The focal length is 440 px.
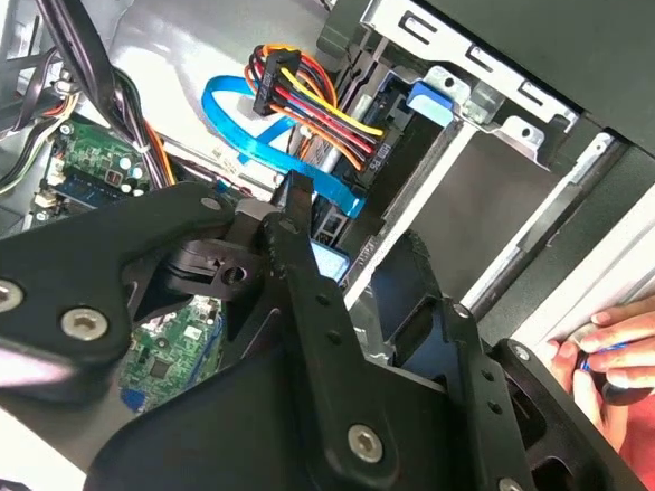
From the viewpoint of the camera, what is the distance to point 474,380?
3.66 inches

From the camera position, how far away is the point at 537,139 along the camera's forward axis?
0.548 feet

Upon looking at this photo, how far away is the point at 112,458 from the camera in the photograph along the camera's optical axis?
54 mm

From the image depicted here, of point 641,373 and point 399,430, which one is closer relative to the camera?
point 399,430

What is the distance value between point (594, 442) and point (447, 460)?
4.0cm

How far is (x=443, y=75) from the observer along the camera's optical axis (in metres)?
0.15

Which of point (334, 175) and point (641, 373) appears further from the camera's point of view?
point (641, 373)

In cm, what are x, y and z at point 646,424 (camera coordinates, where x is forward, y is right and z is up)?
(55.4, 40.2, -22.5)

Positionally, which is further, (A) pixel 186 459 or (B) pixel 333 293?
(B) pixel 333 293

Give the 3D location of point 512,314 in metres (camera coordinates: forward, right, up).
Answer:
(0.187, 0.078, -0.029)

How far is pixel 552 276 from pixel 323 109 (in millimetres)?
113

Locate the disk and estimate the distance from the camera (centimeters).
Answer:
(326,260), 18.9 centimeters

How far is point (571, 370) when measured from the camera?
403mm

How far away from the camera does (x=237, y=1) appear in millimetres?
281

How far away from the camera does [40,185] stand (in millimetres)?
295

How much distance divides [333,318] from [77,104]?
0.29 meters

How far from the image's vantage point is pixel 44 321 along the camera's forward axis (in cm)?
6.1

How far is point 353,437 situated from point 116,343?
0.123 ft

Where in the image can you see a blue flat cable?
[246, 134]
